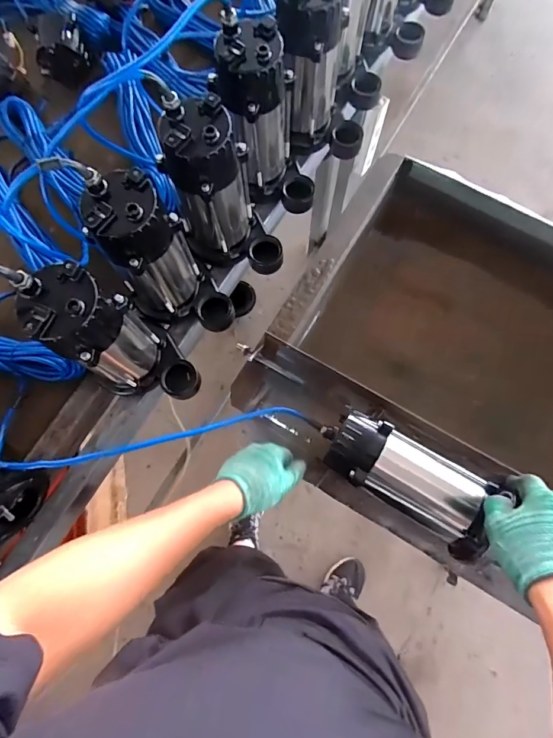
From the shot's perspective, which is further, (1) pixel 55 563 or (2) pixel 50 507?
(2) pixel 50 507

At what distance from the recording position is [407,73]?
6.006 feet

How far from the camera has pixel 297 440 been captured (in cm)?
69.3

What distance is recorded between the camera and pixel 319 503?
139.6cm

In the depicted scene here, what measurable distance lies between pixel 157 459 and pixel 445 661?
1.088 m

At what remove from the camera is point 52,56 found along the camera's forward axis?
73.5 centimetres

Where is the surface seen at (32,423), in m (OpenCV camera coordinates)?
(-0.383, 0.086, 0.644)

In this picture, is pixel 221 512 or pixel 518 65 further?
pixel 518 65

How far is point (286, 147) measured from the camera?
2.191 ft

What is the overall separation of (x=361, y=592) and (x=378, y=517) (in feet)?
2.739

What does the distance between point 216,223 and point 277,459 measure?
0.347 meters

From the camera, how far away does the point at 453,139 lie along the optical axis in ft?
6.182

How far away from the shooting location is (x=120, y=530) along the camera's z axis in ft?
1.264

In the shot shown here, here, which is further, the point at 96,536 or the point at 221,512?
the point at 221,512

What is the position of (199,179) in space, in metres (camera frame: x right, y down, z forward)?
(-0.095, -0.235, 0.509)

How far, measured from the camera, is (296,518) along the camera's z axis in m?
1.392

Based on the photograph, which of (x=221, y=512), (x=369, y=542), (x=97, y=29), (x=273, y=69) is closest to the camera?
(x=221, y=512)

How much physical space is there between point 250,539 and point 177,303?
2.862ft

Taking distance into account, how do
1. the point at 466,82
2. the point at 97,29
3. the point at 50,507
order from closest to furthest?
1. the point at 50,507
2. the point at 97,29
3. the point at 466,82

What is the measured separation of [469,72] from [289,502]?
2.184 m

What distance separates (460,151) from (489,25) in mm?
753

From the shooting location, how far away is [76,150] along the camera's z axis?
78.0 centimetres

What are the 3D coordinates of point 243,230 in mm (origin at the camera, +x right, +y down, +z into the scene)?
(-54, -223, 660)
